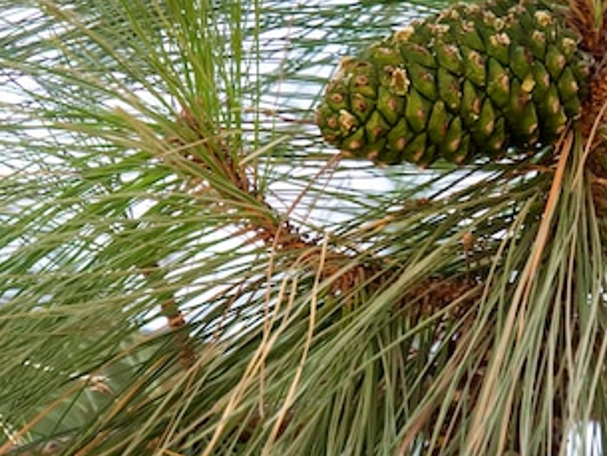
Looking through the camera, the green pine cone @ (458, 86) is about 0.928 m away.
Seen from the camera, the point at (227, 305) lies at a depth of 0.972 m.
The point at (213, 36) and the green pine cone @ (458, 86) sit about 0.123 m from each other.
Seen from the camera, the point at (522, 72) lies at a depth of 0.935 m.
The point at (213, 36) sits 0.996 m from the camera.
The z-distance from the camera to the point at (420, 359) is 0.948 m.
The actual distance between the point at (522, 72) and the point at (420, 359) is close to 0.121 m.
